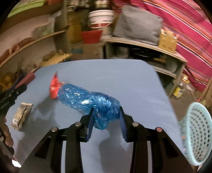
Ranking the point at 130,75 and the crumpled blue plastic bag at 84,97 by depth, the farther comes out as the point at 130,75.
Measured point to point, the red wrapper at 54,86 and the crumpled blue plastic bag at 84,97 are 17.6 cm apart.
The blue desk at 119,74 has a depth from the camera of 31.5 cm.
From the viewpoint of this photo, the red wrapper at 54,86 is 23.0 cm away.
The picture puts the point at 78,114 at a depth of 19.4 cm.
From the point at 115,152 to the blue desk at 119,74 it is 26.3 cm.
